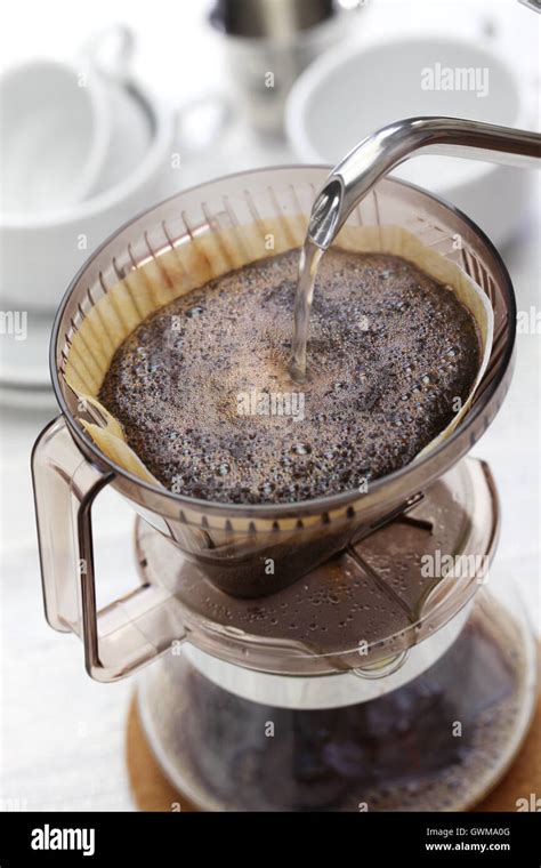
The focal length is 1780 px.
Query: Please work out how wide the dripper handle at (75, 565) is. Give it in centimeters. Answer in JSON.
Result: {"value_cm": 3.1}
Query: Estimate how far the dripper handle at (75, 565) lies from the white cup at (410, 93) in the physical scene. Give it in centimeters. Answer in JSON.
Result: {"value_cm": 28.4}
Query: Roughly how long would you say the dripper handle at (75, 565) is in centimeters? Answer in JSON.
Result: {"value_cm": 6.5}
